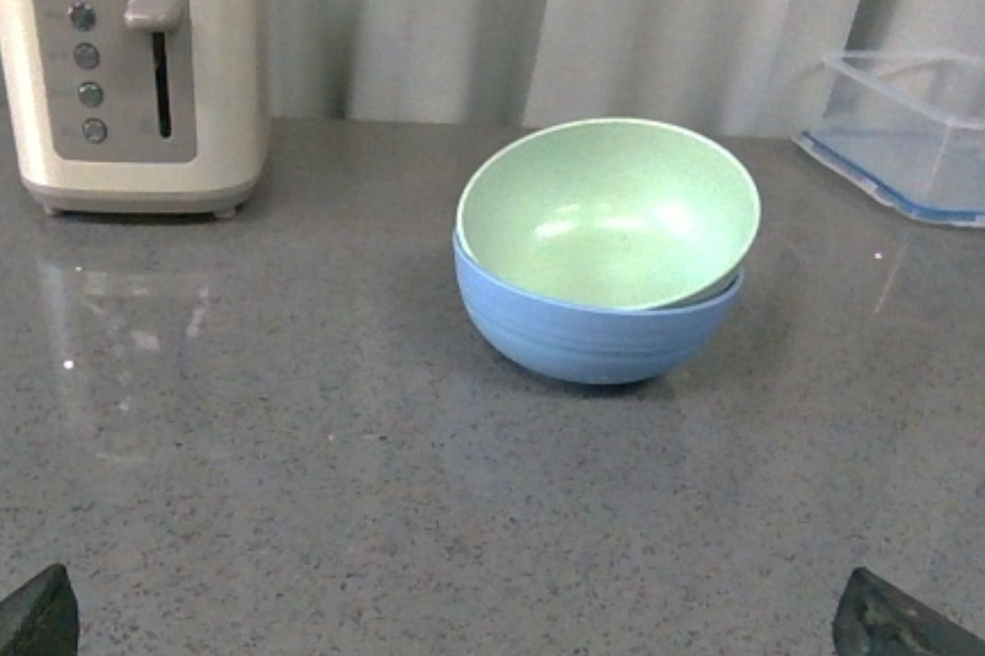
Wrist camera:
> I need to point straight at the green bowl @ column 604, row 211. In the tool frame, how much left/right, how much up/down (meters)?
It's 0.113 m to the right and 0.074 m down.
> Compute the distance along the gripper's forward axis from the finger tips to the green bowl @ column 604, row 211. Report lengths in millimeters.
Looks like 369 mm.
